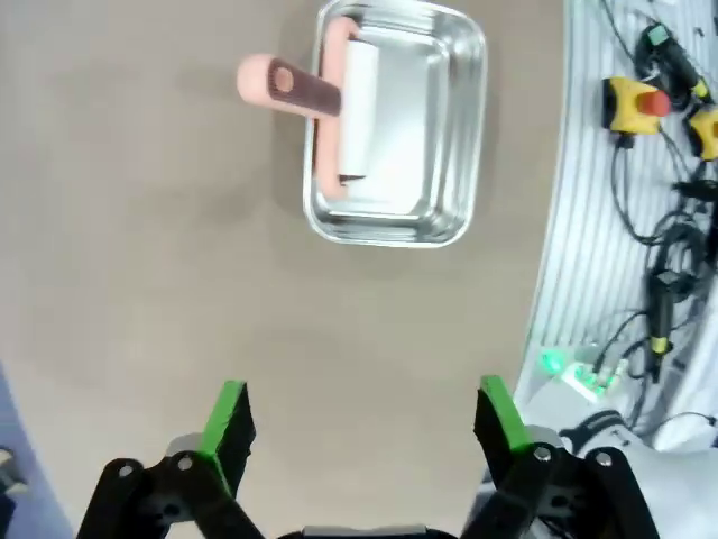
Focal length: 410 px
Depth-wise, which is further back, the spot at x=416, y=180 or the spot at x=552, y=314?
the spot at x=552, y=314
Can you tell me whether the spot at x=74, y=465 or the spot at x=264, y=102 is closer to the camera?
the spot at x=264, y=102
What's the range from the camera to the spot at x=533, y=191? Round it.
14 inches
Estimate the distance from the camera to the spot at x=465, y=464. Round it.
18 inches
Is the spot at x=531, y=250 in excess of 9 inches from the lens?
yes
